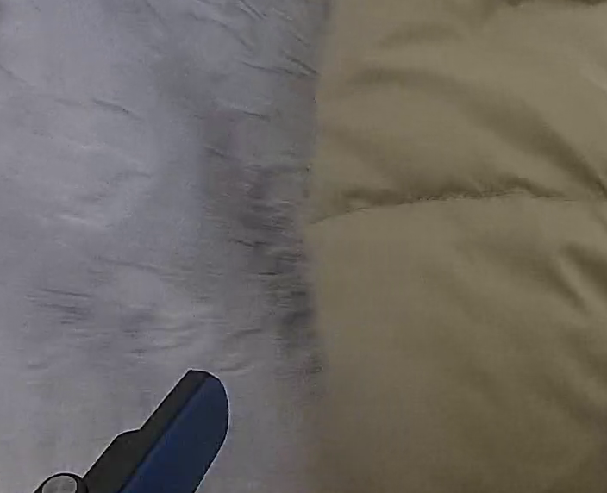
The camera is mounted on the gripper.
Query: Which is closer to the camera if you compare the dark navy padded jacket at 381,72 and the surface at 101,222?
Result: can't see any dark navy padded jacket
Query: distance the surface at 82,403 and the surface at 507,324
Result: 0.137 meters
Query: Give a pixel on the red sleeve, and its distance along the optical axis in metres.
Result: red sleeve not visible
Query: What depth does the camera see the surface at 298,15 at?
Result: 0.196 meters
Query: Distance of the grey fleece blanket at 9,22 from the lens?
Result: 0.167 meters
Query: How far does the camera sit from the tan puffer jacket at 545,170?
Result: 0.102 meters
